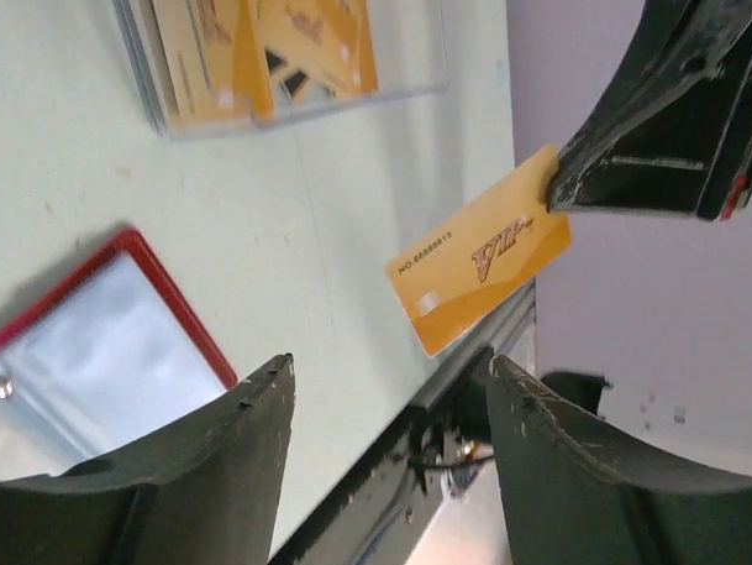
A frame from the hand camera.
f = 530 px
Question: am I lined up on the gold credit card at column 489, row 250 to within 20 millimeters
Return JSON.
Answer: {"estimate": false}

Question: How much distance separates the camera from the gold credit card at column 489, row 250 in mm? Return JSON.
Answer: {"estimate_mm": 214}

